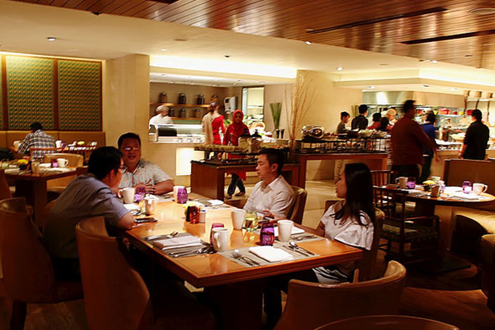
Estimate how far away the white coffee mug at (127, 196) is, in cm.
345.9
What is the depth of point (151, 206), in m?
3.137
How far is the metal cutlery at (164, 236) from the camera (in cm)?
253.7
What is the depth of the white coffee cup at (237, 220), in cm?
276.4
